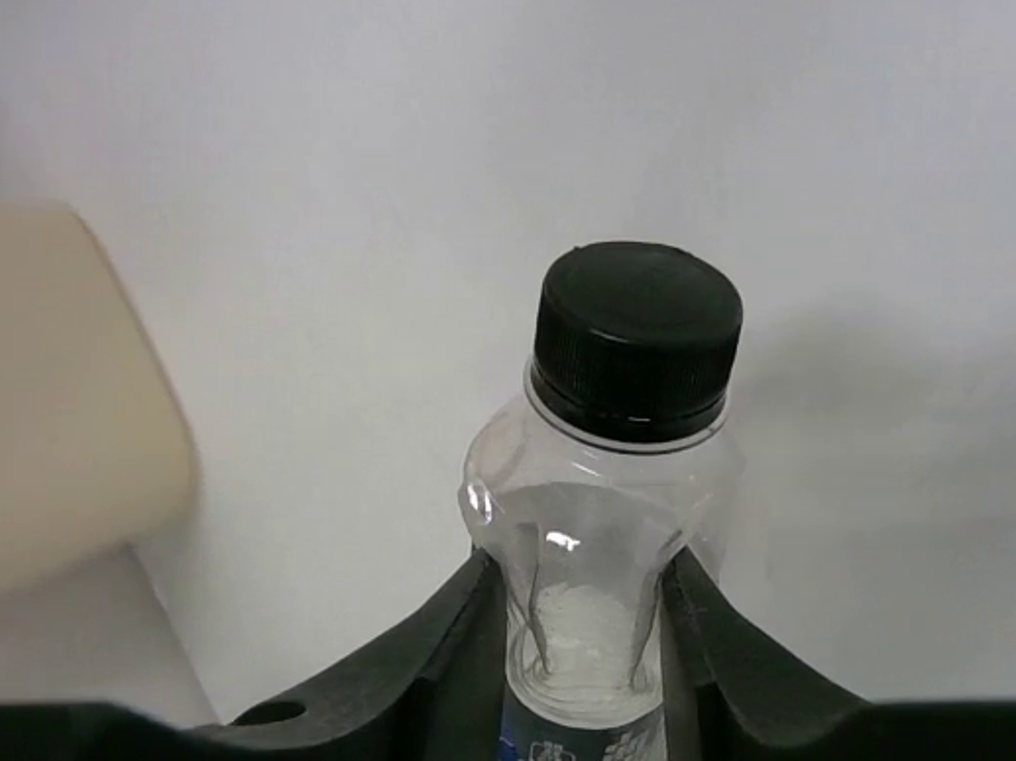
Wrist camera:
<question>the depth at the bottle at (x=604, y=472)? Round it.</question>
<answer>12 centimetres</answer>
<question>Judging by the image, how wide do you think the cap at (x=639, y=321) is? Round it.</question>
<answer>3 centimetres</answer>
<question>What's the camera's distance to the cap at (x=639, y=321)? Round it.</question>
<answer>11 centimetres</answer>
